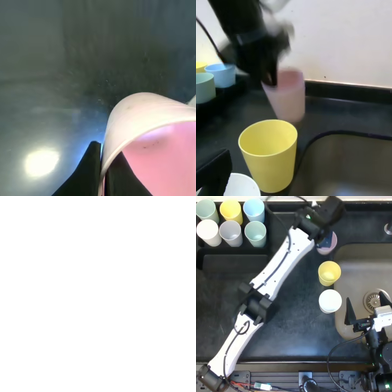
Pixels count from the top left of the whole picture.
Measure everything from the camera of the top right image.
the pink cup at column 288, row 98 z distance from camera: 32.6cm
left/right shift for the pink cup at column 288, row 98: Left by 6.0cm
